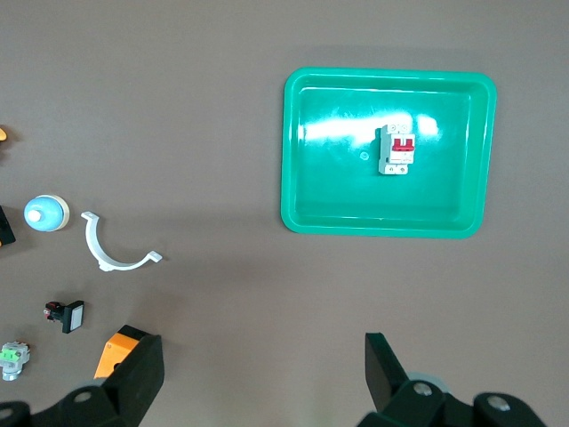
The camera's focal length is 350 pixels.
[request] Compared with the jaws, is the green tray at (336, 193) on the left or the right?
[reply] Right.
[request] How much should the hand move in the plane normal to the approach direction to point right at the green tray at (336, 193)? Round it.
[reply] Right 0.10 m and up 0.05 m.
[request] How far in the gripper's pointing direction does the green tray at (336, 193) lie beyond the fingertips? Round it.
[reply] 0.43 m.
